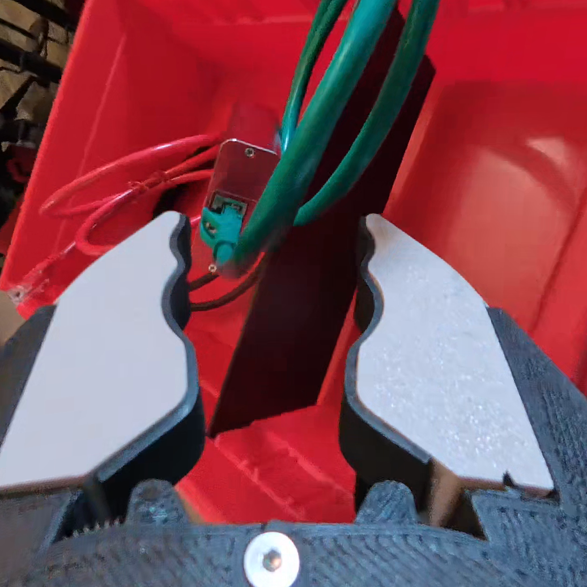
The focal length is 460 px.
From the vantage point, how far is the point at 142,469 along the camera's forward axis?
0.226ft

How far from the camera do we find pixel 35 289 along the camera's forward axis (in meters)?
0.276

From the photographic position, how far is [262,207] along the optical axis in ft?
0.385

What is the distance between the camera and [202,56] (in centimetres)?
31.1

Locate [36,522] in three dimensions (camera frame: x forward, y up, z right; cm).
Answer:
(5.8, -2.8, -3.2)

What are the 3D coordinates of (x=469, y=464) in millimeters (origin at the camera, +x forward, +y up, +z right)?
(68, -23, 24)

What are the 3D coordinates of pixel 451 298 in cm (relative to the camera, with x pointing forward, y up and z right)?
(9.6, 0.0, 3.2)

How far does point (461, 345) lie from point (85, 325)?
0.070 metres

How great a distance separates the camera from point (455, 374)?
0.265 ft

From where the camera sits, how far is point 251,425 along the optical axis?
0.688 feet

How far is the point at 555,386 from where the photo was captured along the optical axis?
0.259ft

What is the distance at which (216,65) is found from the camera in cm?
31.5

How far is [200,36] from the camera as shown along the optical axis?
28.1cm
